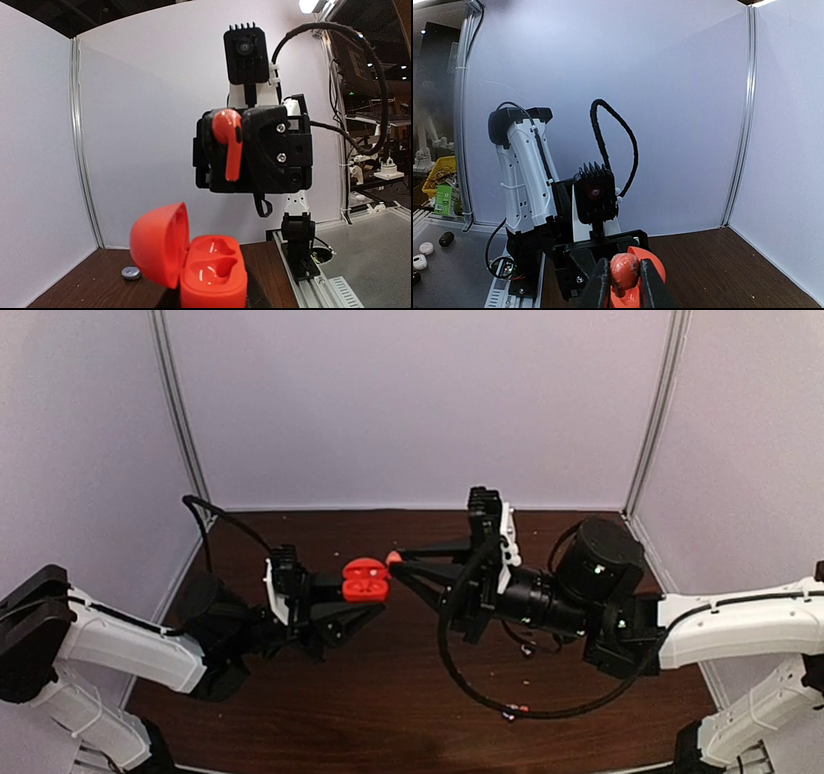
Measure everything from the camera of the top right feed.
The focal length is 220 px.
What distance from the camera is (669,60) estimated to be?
2.182 ft

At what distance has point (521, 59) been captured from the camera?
56.3 centimetres

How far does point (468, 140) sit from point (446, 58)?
0.35 metres

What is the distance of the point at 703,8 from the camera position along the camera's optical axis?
2.106 ft

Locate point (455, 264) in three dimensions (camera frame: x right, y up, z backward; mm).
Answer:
(-458, -306, -421)

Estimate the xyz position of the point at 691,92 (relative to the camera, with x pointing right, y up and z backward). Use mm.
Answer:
(243, 208, -709)

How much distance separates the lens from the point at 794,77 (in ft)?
1.78

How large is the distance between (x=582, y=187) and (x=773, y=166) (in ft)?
2.44

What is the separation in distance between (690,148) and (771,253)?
50.3 cm

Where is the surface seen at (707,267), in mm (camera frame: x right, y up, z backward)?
(259, -346, -561)

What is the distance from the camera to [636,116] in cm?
68.5

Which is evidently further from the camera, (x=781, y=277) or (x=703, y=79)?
(x=703, y=79)

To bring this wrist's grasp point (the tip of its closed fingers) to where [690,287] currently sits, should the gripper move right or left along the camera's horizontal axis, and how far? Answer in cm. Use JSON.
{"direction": "right", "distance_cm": 18.1}

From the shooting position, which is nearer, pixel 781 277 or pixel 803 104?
pixel 781 277

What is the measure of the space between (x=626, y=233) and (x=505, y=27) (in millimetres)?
665

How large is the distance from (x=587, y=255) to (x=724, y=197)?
0.83 metres

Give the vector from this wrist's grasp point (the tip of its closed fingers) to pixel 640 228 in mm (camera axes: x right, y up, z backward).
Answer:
(68, -229, -694)

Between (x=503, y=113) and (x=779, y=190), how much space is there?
2.719 feet

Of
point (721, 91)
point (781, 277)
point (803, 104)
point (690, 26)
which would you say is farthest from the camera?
point (721, 91)

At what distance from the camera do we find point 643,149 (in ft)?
2.35

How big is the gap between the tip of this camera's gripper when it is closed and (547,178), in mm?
285

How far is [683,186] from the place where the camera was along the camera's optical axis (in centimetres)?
78.6

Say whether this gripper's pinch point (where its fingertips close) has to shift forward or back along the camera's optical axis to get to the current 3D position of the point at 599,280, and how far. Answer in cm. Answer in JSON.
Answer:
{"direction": "back", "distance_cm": 1.9}

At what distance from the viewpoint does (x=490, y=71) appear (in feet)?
1.80

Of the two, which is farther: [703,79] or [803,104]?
[703,79]

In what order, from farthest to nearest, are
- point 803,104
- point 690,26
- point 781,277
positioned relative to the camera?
1. point 690,26
2. point 803,104
3. point 781,277

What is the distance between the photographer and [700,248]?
2.152 ft
